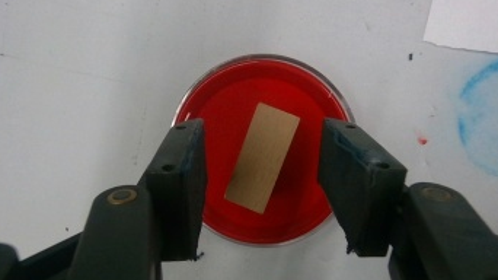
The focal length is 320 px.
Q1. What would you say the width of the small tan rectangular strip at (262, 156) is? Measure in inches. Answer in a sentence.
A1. The real-world width of the small tan rectangular strip at (262, 156) is close to 0.6in.

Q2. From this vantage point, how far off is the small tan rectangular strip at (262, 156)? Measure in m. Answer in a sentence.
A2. From where the picture was taken, the small tan rectangular strip at (262, 156) is about 0.107m away.

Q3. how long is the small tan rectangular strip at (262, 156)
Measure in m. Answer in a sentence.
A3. From one end to the other, the small tan rectangular strip at (262, 156) is roughly 0.035m.

